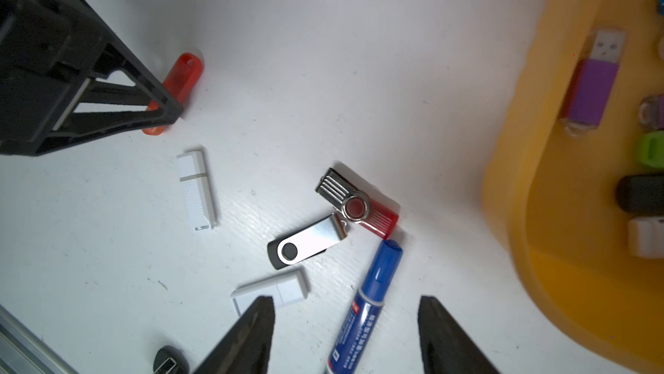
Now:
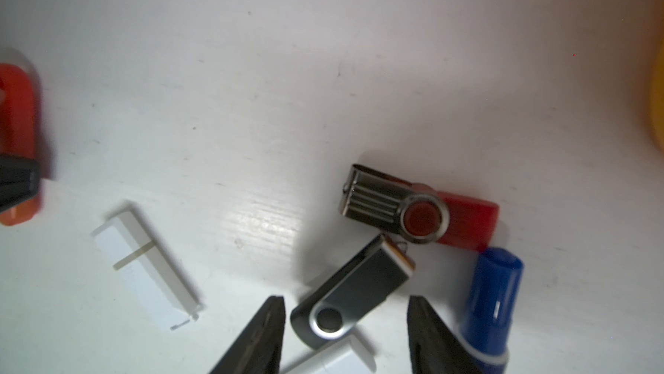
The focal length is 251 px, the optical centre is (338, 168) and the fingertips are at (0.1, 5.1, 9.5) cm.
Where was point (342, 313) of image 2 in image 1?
[298, 250]
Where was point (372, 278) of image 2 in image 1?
[320, 235]
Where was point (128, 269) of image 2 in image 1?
[188, 183]
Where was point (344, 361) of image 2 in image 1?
[289, 285]
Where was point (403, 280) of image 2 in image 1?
[337, 241]
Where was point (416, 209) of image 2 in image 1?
[353, 201]
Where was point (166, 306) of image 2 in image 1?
[200, 213]
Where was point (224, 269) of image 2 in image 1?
[239, 204]
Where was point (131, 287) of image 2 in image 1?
[185, 194]
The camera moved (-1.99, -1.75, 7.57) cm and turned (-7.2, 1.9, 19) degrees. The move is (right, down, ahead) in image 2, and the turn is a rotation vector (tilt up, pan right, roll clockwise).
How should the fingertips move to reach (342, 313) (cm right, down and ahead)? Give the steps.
Match in image 1: (298, 250)
Lens distortion: small
Corrected for the turn = (298, 250) rotated by (7.2, -1.9, -19) degrees = (314, 227)
Shift in y = 227 - 313 = -86 px
Pixels from centre = 227 - 168 = 59 px
Depth = (focal length * move down - pixels from centre * move ahead) / shift = (251 * (-1.75) - 59 * 7.57) / (-86) = (-439.25 - 446.63) / (-86) = -885.88 / (-86) = 10.3 cm
Right of the camera ~ 0.2 cm
Down from the camera ~ 5.6 cm
Offset = (right, down, depth) - fingertips = (0.2, 5.6, 10.3) - (0.1, 5.1, 9.5) = (0.1, 0.5, 0.8) cm
Would the fingertips close on that exact spot? yes
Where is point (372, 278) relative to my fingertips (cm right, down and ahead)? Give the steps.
Match in image 1: (320, 235)
Lens distortion: small
Corrected for the turn = (320, 235) rotated by (7.2, -1.9, -19) degrees = (329, 206)
Shift in y = 206 - 278 = -72 px
Pixels from centre = 206 - 168 = 38 px
Depth = (focal length * move down - pixels from centre * move ahead) / shift = (251 * (-1.75) - 38 * 7.57) / (-72) = (-439.25 - 287.66) / (-72) = -726.91 / (-72) = 10.1 cm
Right of the camera ~ 1.4 cm
Down from the camera ~ 4.1 cm
Offset = (right, down, depth) - fingertips = (1.4, 4.1, 10.1) - (0.1, 5.1, 9.5) = (1.3, -1.0, 0.6) cm
Would the fingertips close on that exact spot? maybe
